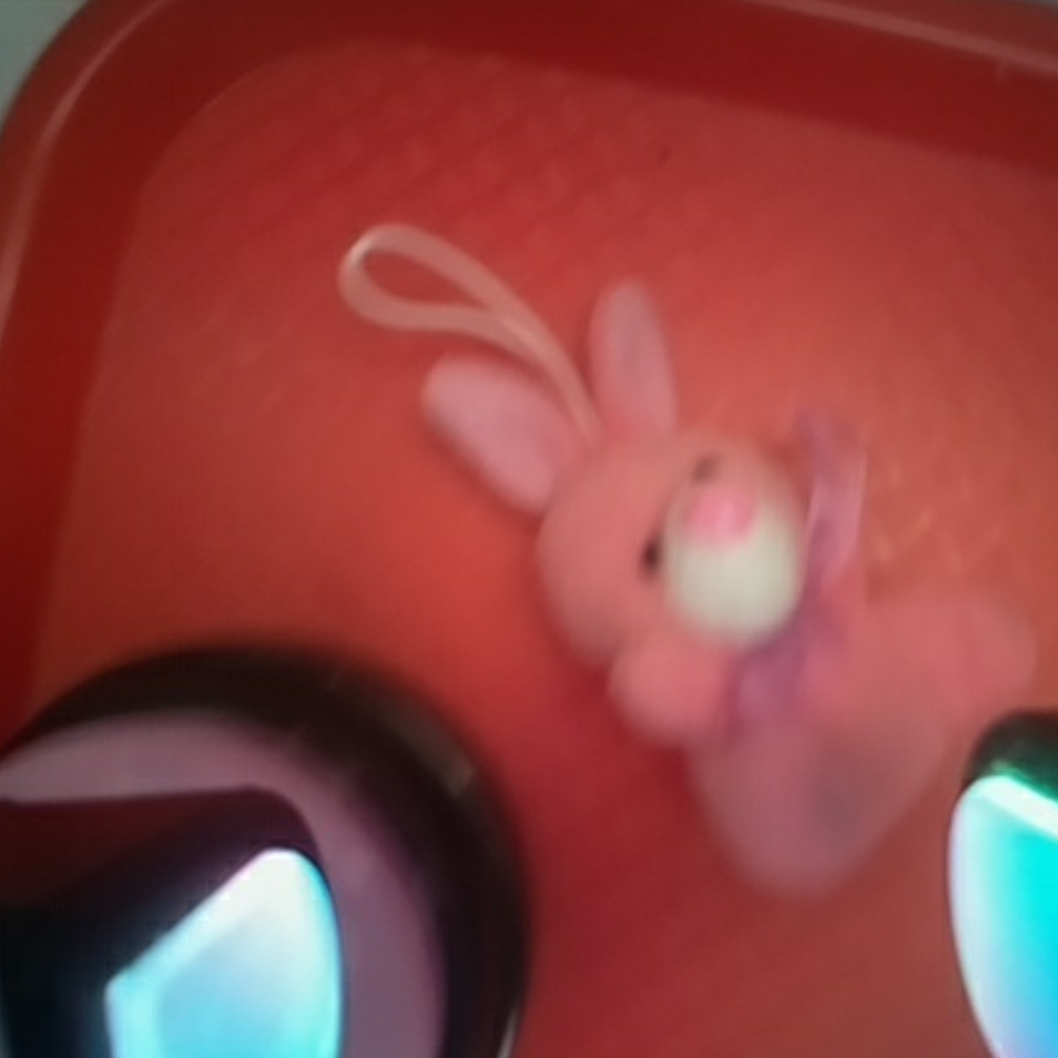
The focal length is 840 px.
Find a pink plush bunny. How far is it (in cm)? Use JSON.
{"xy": [700, 553], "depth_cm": 9.6}
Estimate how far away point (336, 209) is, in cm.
13.6
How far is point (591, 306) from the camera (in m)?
0.136
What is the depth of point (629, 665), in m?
0.098
